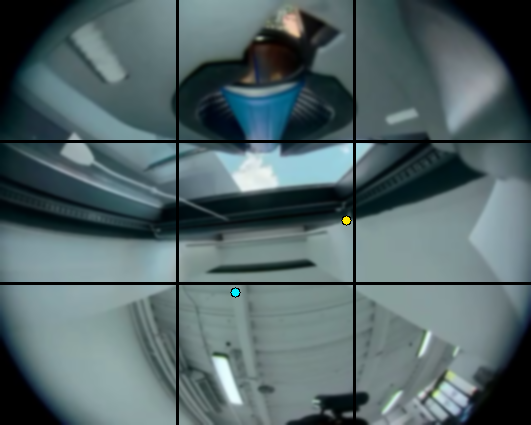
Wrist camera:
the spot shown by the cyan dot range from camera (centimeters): 112
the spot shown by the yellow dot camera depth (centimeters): 39
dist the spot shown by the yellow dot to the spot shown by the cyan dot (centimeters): 118
